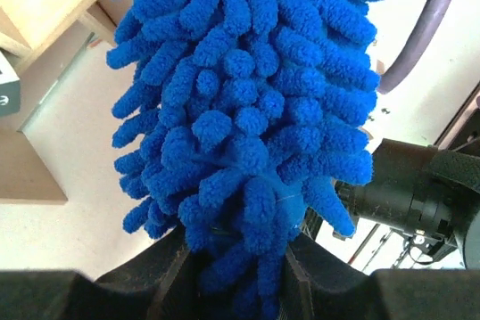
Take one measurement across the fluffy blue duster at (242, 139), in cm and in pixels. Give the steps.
Actual span: about 8.8 cm
Opposite edges: (113, 139), (367, 139)
Span in pixels = 367 - 113 = 254 px
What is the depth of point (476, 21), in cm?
46.4
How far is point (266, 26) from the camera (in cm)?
9.8
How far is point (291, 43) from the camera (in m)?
0.099
